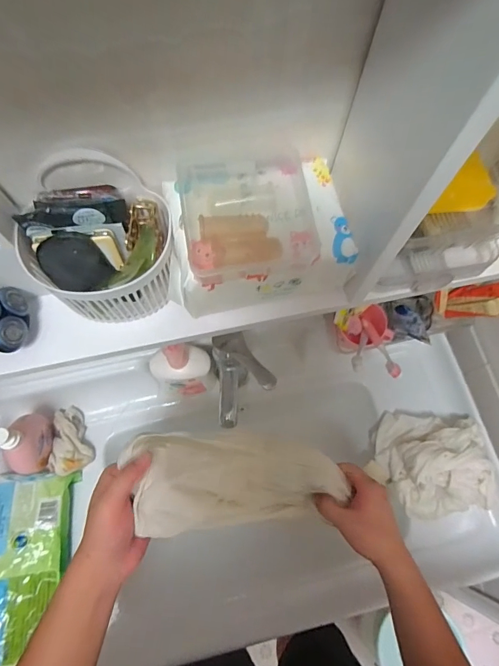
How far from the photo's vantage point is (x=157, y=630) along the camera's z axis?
2.160 ft

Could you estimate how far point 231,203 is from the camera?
0.316m

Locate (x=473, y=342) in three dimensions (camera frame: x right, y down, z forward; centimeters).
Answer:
(39.6, 1.6, 69.2)

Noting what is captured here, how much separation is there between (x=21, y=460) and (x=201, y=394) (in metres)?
0.286

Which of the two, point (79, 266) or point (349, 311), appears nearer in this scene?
point (79, 266)

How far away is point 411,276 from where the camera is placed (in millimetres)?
378

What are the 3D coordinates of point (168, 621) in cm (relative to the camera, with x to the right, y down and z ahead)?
(-13.8, 49.1, 66.5)

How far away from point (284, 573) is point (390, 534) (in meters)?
0.283

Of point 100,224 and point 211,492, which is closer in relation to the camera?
point 100,224

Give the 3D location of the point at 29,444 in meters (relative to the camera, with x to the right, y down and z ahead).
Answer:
(-0.321, 0.163, 0.572)

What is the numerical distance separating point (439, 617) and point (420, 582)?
3.5 centimetres

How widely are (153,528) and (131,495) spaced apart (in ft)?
0.135

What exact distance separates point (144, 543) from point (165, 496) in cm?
6.3

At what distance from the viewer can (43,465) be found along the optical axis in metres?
0.623

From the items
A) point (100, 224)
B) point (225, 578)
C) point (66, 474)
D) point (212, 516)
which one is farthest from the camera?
point (225, 578)

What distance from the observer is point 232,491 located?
455 mm

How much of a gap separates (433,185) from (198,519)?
39.4 cm

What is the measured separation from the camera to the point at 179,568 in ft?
2.314

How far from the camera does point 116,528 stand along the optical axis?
37.1 centimetres

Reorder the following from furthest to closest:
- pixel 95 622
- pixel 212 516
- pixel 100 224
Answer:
pixel 212 516
pixel 95 622
pixel 100 224

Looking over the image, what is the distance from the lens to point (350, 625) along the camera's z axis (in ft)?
3.427

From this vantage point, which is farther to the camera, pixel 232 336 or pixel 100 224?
pixel 232 336

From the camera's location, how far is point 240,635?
0.644 meters
